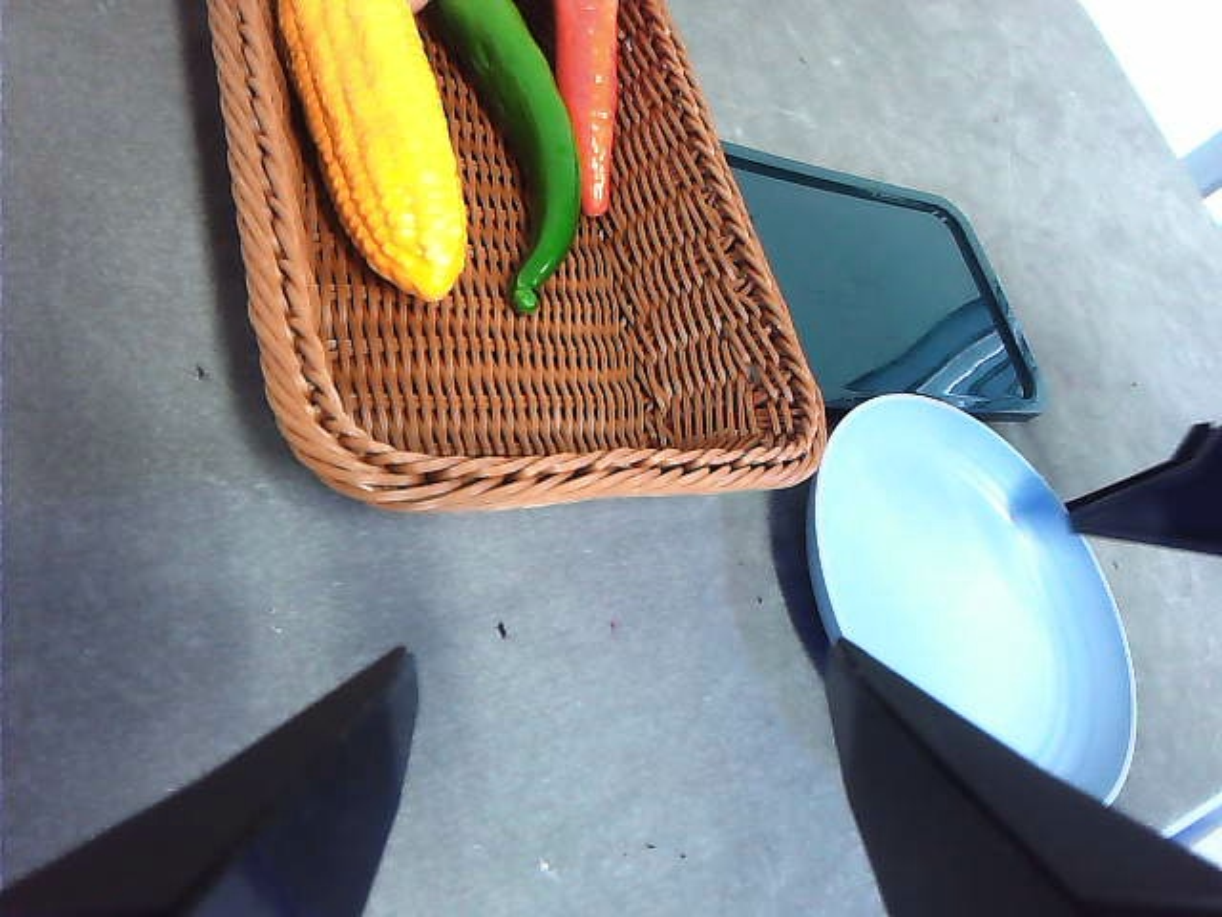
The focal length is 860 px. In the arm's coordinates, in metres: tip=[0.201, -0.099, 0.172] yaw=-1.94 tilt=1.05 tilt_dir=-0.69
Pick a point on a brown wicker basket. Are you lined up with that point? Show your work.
Brown wicker basket: at (556, 409)
Spot straight below the gripper: (354, 859)
Gap right in the picture ≈ 0.043 m
Gap up in the picture ≈ 0.156 m
Picture right, in the arm's axes = (cos(yaw), sin(yaw)) = (cos(-1.94), sin(-1.94)) = (-0.361, -0.933)
Picture up, in the arm's axes = (-sin(yaw), cos(yaw)) = (0.933, -0.361)
Move = gap right × picture right + gap up × picture up = 0.043 × (-0.361, -0.933) + 0.156 × (0.933, -0.361) = (0.130, -0.096) m
New position = tip + move = (0.201, -0.099) + (0.130, -0.096) = (0.331, -0.195) m
Length of the move = √(0.130² + (-0.096)²) = 0.162 m
Lined up (within 0.02 m)? 0.162 ≥ 0.02, so no
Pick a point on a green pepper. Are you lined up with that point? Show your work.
Green pepper: at (520, 134)
Spot straight below the gripper: (354, 859)
Gap right in the picture ≈ 0.008 m
Gap up in the picture ≈ 0.272 m
Picture right, in the arm's axes = (cos(yaw), sin(yaw)) = (cos(-1.94), sin(-1.94)) = (-0.361, -0.933)
Picture up, in the arm's axes = (-sin(yaw), cos(yaw)) = (0.933, -0.361)
Move = gap right × picture right + gap up × picture up = 0.008 × (-0.361, -0.933) + 0.272 × (0.933, -0.361) = (0.251, -0.106) m
New position = tip + move = (0.201, -0.099) + (0.251, -0.106) = (0.452, -0.205) m
Length of the move = √(0.251² + (-0.106)²) = 0.272 m
Lined up (within 0.02 m)? 0.272 ≥ 0.02, so no
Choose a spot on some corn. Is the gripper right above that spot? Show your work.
Corn: at (384, 134)
Spot straight below the gripper: (354, 859)
Gap right in the picture ≈ -0.044 m, ignoring height (the point only appears right of the landing spot because of the viewpoint)
Gap up in the picture ≈ 0.203 m
Picture right, in the arm's axes = (cos(yaw), sin(yaw)) = (cos(-1.94), sin(-1.94)) = (-0.361, -0.933)
Picture up, in the arm's axes = (-sin(yaw), cos(yaw)) = (0.933, -0.361)
Move = gap right × picture right + gap up × picture up = -0.044 × (-0.361, -0.933) + 0.203 × (0.933, -0.361) = (0.205, -0.032) m
New position = tip + move = (0.201, -0.099) + (0.205, -0.032) = (0.406, -0.131) m
Length of the move = √(0.205² + (-0.032)²) = 0.207 m
Lined up (within 0.02 m)? 0.207 ≥ 0.02, so no
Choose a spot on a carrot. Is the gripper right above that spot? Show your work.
Carrot: at (589, 86)
Spot straight below the gripper: (354, 859)
Gap right in the picture ≈ 0.030 m
Gap up in the picture ≈ 0.294 m
Picture right, in the arm's axes = (cos(yaw), sin(yaw)) = (cos(-1.94), sin(-1.94)) = (-0.361, -0.933)
Picture up, in the arm's axes = (-sin(yaw), cos(yaw)) = (0.933, -0.361)
Move = gap right × picture right + gap up × picture up = 0.030 × (-0.361, -0.933) + 0.294 × (0.933, -0.361) = (0.263, -0.134) m
New position = tip + move = (0.201, -0.099) + (0.263, -0.134) = (0.464, -0.233) m
Length of the move = √(0.263² + (-0.134)²) = 0.295 m
Lined up (within 0.02 m)? 0.295 ≥ 0.02, so no
